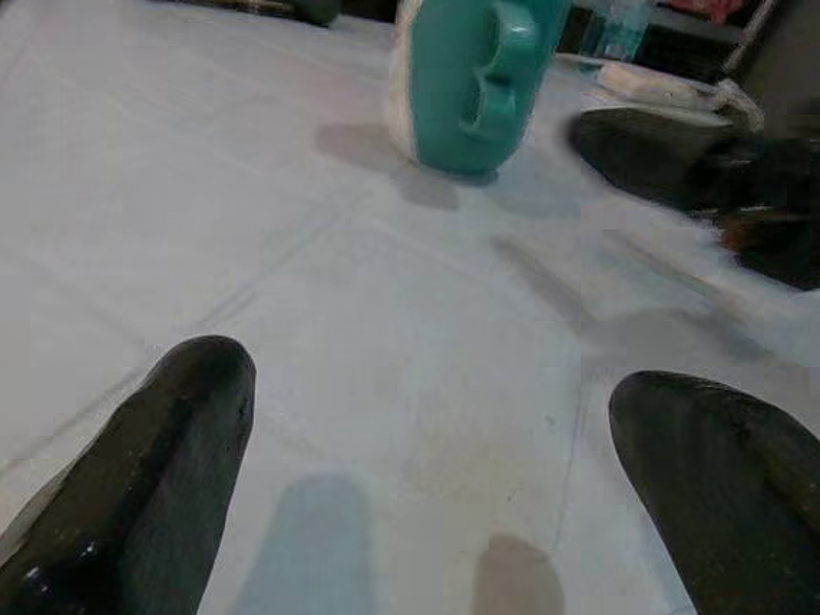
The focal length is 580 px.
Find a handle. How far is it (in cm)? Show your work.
Pixel: (493, 121)
Opposite edges: (481, 66), (524, 77)
Apparent size = √((524 - 481)² + (77 - 66)²) = 44 px
True size ≈ 2.0 cm
Depth = focal length × true size / apparent size = 580 × 2.0 / 44 = 26.4 cm
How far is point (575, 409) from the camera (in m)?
0.182
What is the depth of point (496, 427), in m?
0.167
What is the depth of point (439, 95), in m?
0.281
